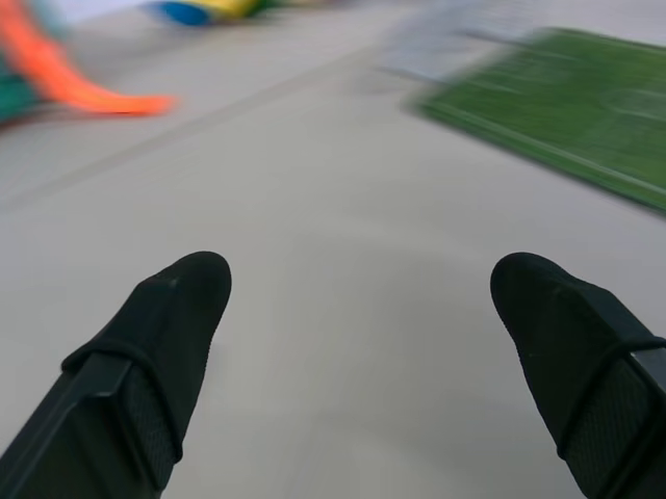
[INFO] distance camera to pixel (x=517, y=54): 0.354 m
[INFO] depth reading for pixel (x=509, y=132): 0.261 m
[INFO] pixel (x=160, y=355) observed depth: 0.065 m
[INFO] pixel (x=528, y=154) distance from viewpoint: 0.242 m
[INFO] pixel (x=143, y=367) z distance from camera: 0.061 m
[INFO] viewer distance to pixel (x=187, y=416): 0.073 m
